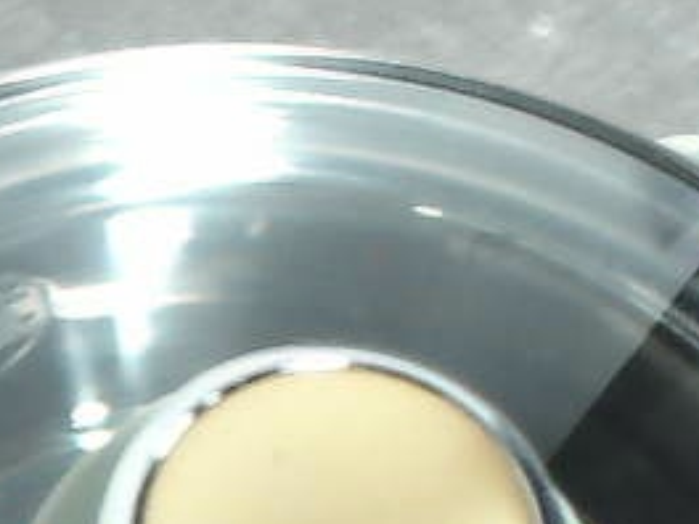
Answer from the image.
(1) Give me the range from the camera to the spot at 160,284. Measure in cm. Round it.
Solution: 22 centimeters, roughly.
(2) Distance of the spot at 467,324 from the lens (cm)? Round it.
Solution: I'd estimate 23 centimeters.
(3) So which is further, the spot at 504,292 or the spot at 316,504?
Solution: The spot at 504,292, I'd say.
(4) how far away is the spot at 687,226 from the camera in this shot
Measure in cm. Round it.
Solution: Its depth is about 23 centimeters.
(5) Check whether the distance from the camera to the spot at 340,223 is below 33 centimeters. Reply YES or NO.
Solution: YES
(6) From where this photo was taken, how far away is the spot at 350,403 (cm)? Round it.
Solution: 12 centimeters, roughly.
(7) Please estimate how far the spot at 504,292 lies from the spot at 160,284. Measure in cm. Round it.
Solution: Looks like 7 centimeters.
